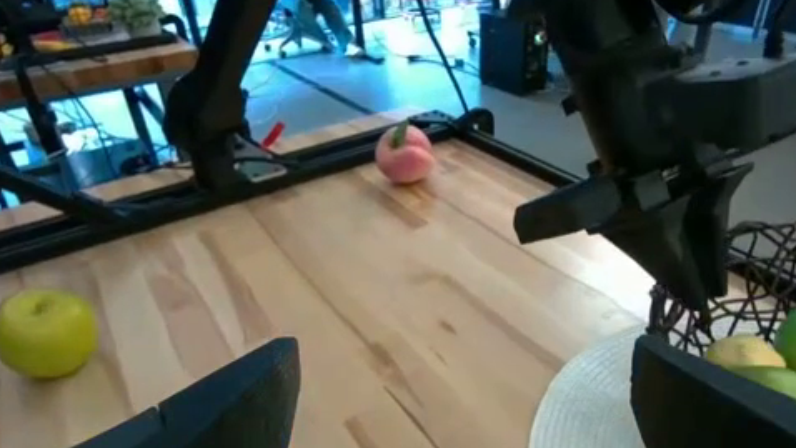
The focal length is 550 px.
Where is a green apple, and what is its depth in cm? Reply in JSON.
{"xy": [40, 327], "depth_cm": 44.2}
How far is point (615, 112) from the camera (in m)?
0.29
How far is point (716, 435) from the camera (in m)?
0.08
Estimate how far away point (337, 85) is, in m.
4.30
